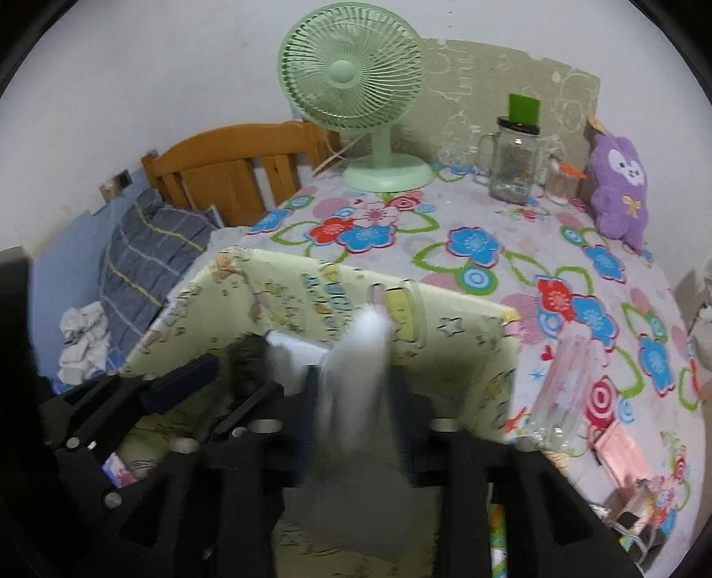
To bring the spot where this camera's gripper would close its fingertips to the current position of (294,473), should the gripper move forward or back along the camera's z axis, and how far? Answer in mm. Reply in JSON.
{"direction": "back", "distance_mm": 64}

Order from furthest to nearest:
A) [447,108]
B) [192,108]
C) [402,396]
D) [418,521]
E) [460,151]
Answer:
[192,108] > [460,151] > [447,108] > [418,521] > [402,396]

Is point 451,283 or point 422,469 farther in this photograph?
point 451,283

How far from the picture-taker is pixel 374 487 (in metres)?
0.145

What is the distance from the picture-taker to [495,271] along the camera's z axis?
0.275m

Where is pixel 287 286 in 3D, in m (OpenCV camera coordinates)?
(-0.043, -0.012, 0.176)

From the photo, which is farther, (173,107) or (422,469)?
(173,107)

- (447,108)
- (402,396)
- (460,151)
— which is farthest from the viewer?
(460,151)

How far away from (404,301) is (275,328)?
0.128m

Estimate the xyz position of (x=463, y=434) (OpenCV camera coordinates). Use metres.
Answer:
(0.034, 0.039, 0.072)

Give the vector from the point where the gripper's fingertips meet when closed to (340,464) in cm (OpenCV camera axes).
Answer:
(-1.0, 6.7, 2.8)

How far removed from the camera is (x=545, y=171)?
408 millimetres

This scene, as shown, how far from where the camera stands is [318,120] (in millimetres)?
342

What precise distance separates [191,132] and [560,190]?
1.052 m

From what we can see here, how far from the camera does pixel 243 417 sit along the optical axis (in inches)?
4.23

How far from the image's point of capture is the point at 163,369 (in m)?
0.144

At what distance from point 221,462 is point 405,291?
11.3cm

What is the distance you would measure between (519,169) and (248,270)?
41.1 cm

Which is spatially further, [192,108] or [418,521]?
[192,108]

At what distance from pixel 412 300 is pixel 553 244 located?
0.998ft

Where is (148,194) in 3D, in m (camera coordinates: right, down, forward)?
(-0.896, -0.480, 0.877)

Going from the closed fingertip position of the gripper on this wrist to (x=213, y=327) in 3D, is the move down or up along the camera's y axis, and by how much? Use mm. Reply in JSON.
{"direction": "up", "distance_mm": 20}

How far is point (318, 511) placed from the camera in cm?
13.8

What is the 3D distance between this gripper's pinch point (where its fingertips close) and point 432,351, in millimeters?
53

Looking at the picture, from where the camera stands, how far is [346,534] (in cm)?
12.5

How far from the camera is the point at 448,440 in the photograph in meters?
0.070

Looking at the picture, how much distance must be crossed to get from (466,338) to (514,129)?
365 mm
